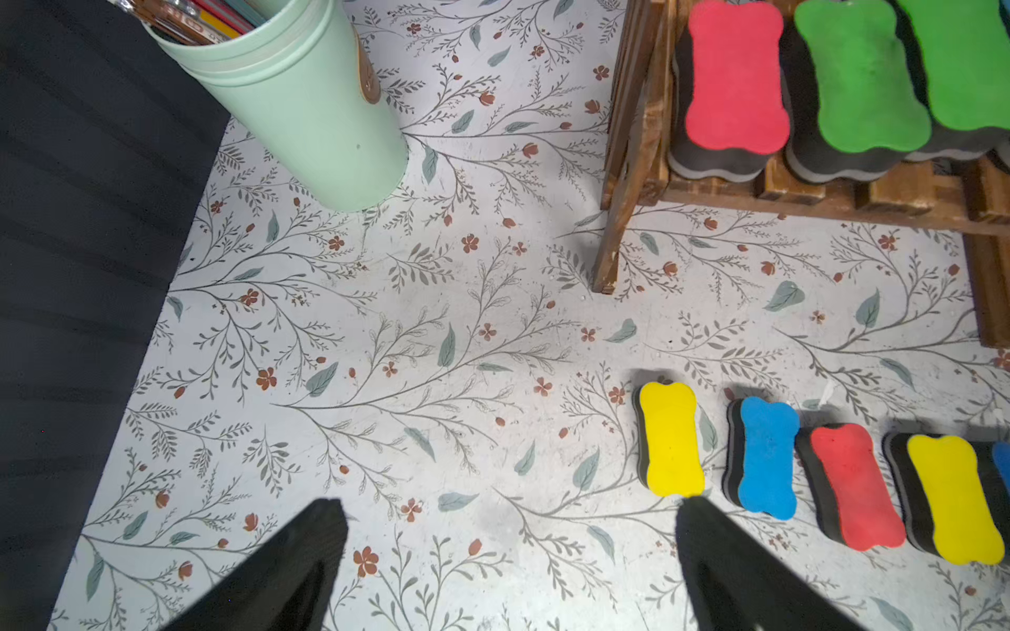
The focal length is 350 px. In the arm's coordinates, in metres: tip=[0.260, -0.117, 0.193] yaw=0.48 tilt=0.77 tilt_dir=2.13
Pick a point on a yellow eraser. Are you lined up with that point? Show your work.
Yellow eraser: at (671, 471)
Spot straight below the gripper: (522, 460)
Gap right in the picture ~ 0.101 m
Gap up in the picture ~ -0.004 m
Picture right, in the arm's axes = (cos(yaw), sin(yaw)) = (cos(0.48), sin(0.48)) = (0.887, 0.462)
Picture up, in the arm's axes = (-sin(yaw), cos(yaw)) = (-0.462, 0.887)
Move = gap right * picture right + gap up * picture up = 0.101 * (0.887, 0.462) + (-0.004) * (-0.462, 0.887) = (0.091, 0.043) m
Target = tip + move = (0.260, -0.117) + (0.091, 0.043) = (0.351, -0.074) m
Length of the move = sqrt(0.091**2 + 0.043**2) = 0.101 m
Lined up (within 0.02 m)? 0.101 >= 0.02, so no
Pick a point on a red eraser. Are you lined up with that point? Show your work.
Red eraser: at (738, 116)
Spot straight below the gripper: (522, 460)
Gap right in the picture ~ 0.089 m
Gap up in the picture ~ 0.127 m
Picture right, in the arm's axes = (cos(yaw), sin(yaw)) = (cos(0.48), sin(0.48)) = (0.887, 0.462)
Picture up, in the arm's axes = (-sin(yaw), cos(yaw)) = (-0.462, 0.887)
Move = gap right * picture right + gap up * picture up = 0.089 * (0.887, 0.462) + 0.127 * (-0.462, 0.887) = (0.020, 0.154) m
Target = tip + move = (0.260, -0.117) + (0.020, 0.154) = (0.280, 0.037) m
Length of the move = sqrt(0.020**2 + 0.154**2) = 0.155 m
Lined up (within 0.02 m)? 0.155 >= 0.02, so no
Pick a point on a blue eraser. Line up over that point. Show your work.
Blue eraser: at (769, 421)
Spot straight below the gripper: (522, 460)
Gap right in the picture ~ 0.170 m
Gap up in the picture ~ 0.026 m
Picture right, in the arm's axes = (cos(yaw), sin(yaw)) = (cos(0.48), sin(0.48)) = (0.887, 0.462)
Picture up, in the arm's axes = (-sin(yaw), cos(yaw)) = (-0.462, 0.887)
Move = gap right * picture right + gap up * picture up = 0.170 * (0.887, 0.462) + 0.026 * (-0.462, 0.887) = (0.139, 0.102) m
Target = tip + move = (0.260, -0.117) + (0.139, 0.102) = (0.399, -0.015) m
Length of the move = sqrt(0.139**2 + 0.102**2) = 0.172 m
Lined up before the move (within 0.02 m)? 0.172 >= 0.02, so no
